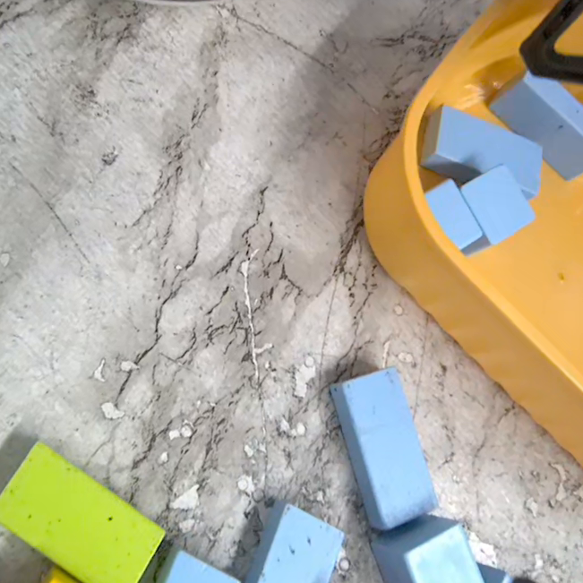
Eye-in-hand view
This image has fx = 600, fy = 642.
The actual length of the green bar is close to 6 cm.
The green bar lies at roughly 22 cm from the camera.
